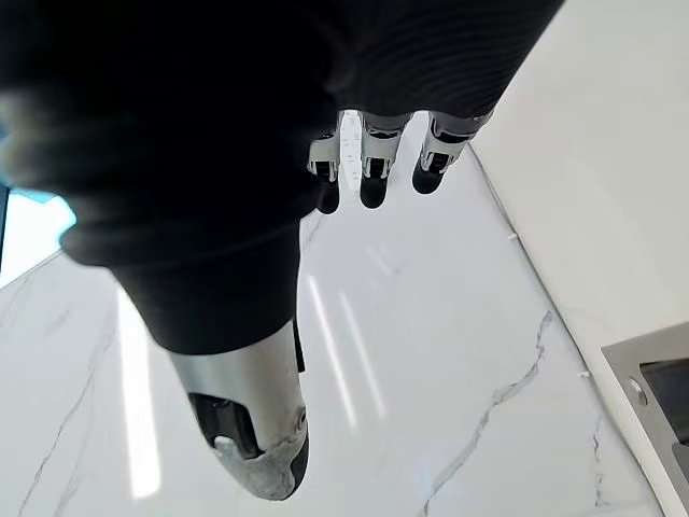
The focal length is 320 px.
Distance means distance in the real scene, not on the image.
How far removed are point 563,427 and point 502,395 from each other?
7.7cm

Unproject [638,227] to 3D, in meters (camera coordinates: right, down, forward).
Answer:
(0.254, -0.037, 0.270)

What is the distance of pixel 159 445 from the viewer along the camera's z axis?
50.6 centimetres

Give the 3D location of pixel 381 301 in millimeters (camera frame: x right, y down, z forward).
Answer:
(79, 51, 559)

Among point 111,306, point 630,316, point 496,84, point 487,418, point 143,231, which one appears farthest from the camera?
point 111,306

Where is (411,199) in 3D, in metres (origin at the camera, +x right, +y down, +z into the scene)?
(0.137, -0.130, 0.586)

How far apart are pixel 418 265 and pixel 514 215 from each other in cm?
16.4

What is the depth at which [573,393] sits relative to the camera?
428 millimetres

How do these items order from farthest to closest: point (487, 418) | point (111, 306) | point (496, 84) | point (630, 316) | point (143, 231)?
point (111, 306) > point (487, 418) > point (630, 316) > point (496, 84) > point (143, 231)

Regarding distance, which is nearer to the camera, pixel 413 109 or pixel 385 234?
pixel 413 109

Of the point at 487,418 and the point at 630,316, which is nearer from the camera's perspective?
the point at 630,316

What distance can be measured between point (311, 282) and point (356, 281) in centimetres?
9.2

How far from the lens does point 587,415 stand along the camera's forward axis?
416 millimetres

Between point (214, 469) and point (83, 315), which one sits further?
point (83, 315)

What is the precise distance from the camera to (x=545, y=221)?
1.276ft

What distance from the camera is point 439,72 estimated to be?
0.231 ft

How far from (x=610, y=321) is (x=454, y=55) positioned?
1.336ft

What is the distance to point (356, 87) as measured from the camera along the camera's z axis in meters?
0.074

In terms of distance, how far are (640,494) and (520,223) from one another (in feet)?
1.164

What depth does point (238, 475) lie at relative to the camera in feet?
0.271

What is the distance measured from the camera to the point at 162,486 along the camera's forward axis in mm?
495

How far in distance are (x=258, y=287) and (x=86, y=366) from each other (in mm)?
711

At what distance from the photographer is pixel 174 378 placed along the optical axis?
1.685 feet
